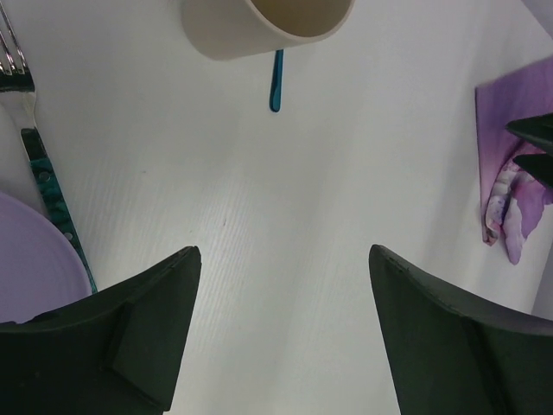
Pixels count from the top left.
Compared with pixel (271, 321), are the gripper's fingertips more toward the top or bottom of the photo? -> Top
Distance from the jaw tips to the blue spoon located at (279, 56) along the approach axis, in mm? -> 231 millimetres
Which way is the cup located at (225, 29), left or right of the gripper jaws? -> Left
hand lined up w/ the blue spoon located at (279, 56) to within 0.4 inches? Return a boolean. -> False
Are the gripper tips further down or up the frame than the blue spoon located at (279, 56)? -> Down
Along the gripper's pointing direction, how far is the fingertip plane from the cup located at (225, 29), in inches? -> 5.6 inches
